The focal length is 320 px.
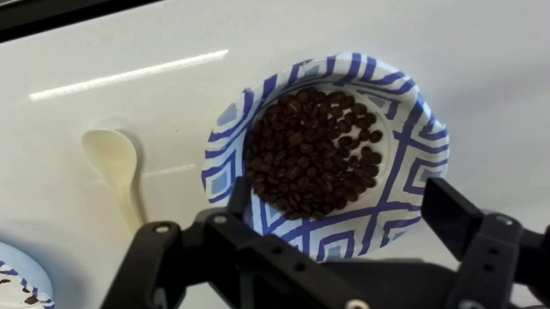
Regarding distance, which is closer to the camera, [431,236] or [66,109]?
[66,109]

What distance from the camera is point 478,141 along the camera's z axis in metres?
0.228

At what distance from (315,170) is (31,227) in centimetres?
24.6

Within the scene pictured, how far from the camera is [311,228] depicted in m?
0.245

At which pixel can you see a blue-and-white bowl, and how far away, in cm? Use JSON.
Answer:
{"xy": [413, 161], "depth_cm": 21.2}

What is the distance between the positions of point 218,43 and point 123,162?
112 mm

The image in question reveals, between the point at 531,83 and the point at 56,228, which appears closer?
the point at 531,83

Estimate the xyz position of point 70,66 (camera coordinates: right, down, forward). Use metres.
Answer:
(-0.131, -0.057, 0.207)

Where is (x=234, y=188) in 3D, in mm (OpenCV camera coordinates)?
(-18, 15, 140)

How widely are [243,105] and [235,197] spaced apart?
0.206 ft

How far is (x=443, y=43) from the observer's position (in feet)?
0.642

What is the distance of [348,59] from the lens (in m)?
0.164

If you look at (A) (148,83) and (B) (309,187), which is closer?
(A) (148,83)

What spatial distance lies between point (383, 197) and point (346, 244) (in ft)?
0.146

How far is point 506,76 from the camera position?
20.5 centimetres

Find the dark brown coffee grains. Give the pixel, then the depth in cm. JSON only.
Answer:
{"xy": [300, 155], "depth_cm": 22.5}

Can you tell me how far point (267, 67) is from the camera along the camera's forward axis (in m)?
0.204

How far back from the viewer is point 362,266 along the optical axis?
94mm

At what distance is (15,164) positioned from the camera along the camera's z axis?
0.799ft
